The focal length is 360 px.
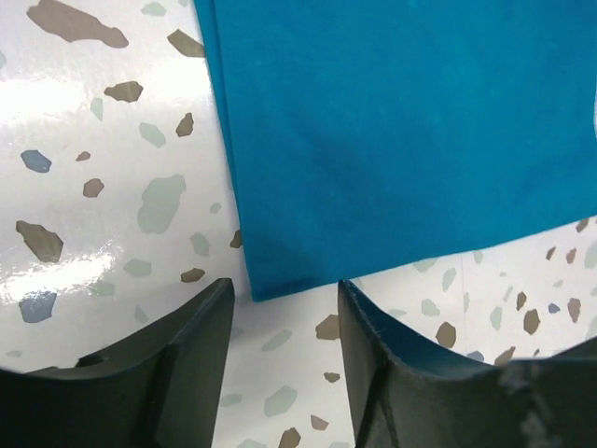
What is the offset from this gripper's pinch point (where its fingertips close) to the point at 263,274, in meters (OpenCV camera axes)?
(-0.011, -0.002, 0.019)

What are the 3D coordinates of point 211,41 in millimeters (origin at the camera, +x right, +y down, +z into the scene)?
(-37, -74, 144)

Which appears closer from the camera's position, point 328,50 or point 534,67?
point 328,50

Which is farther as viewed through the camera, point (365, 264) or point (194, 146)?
point (365, 264)

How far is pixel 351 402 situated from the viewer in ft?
0.367

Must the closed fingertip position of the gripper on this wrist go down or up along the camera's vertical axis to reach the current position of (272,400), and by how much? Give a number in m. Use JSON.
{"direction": "down", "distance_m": 0.066}

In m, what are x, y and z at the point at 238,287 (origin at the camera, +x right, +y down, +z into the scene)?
(-0.031, 0.028, 0.170)

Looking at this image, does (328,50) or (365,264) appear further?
(365,264)

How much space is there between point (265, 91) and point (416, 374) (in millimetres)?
131

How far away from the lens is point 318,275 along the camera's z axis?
17.6 centimetres

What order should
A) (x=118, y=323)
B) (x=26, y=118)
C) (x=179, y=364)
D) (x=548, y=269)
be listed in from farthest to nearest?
(x=548, y=269), (x=118, y=323), (x=26, y=118), (x=179, y=364)

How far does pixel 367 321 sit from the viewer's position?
0.322 ft

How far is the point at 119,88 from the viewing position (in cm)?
13.9

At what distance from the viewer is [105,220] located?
146 mm

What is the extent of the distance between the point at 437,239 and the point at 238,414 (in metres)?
0.138

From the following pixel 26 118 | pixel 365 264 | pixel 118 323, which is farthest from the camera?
pixel 365 264

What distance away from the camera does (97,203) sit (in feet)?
0.471

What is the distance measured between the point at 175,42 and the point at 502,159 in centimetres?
17.6

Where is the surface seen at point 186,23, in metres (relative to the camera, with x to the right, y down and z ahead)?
(-0.047, -0.080, 0.142)

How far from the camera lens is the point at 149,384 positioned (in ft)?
0.214

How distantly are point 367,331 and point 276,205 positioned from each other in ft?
0.282

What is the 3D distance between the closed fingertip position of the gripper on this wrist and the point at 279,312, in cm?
3.6

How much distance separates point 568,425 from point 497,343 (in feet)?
0.781

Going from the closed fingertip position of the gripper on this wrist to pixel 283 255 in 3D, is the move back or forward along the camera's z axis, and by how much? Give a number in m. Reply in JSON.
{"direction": "forward", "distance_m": 0.020}

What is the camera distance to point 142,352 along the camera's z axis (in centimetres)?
7.7

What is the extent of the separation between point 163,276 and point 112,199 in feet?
0.126

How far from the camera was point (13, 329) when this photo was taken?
14.2cm
